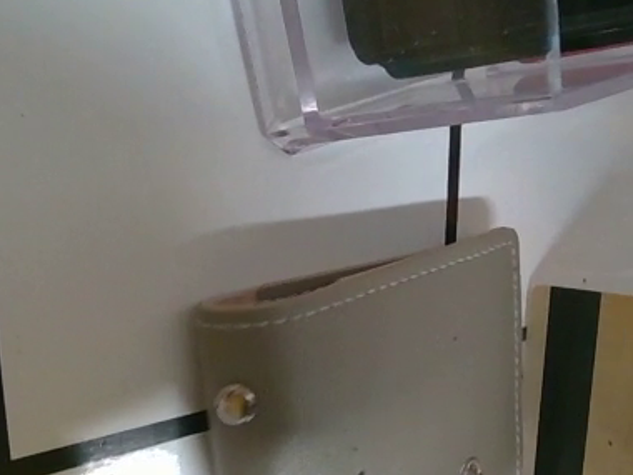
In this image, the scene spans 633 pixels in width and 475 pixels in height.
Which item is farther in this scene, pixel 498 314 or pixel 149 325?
pixel 498 314

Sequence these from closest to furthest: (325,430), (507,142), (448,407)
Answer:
(325,430) → (448,407) → (507,142)

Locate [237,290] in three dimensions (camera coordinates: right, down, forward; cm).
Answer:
(-1.4, 1.0, 11.7)

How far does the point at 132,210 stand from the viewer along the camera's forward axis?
10.4 cm

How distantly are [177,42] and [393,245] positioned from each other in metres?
0.061

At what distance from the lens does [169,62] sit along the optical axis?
106 millimetres

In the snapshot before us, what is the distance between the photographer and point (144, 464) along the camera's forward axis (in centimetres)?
10.8

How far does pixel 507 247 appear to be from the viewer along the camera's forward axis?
0.149 m

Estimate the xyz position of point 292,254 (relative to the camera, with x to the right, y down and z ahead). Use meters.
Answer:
(-0.005, 0.003, 0.124)

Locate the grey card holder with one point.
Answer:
(367, 452)

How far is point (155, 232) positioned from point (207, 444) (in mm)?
40

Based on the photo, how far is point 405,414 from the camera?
5.12 inches

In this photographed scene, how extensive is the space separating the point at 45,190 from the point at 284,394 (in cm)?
4.9

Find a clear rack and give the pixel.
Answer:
[517, 2]

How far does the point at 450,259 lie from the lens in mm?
135

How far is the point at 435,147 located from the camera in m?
0.146

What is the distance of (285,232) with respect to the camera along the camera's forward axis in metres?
0.123

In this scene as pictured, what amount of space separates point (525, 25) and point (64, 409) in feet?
0.289

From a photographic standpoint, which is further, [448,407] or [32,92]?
[448,407]
